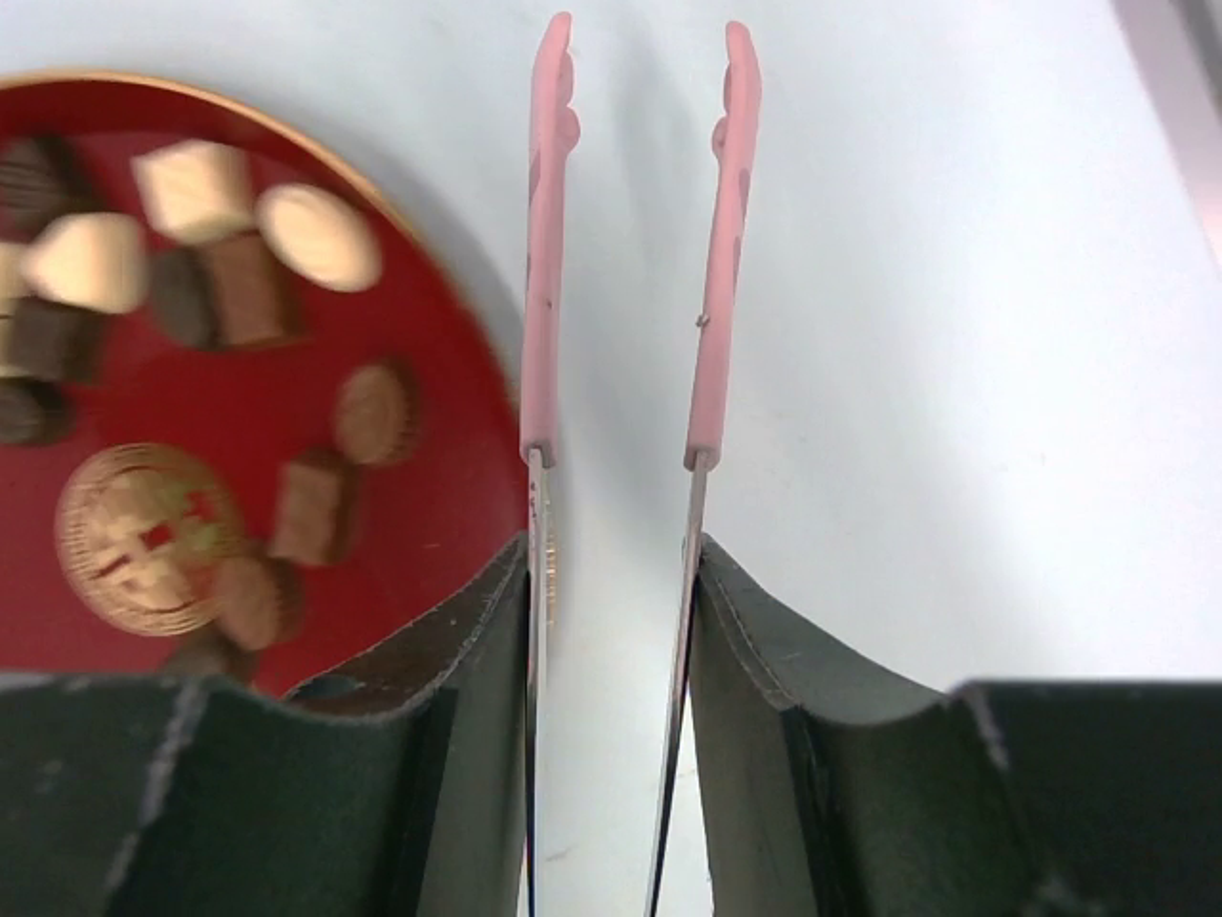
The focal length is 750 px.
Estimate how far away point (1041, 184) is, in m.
0.217
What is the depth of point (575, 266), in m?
0.237
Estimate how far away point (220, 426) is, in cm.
25.6
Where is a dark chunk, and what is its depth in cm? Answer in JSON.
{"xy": [252, 304], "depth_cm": 23.4}
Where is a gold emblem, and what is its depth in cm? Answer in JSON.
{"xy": [146, 524], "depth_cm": 26.3}
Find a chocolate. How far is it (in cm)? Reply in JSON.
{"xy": [316, 505], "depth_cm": 23.8}
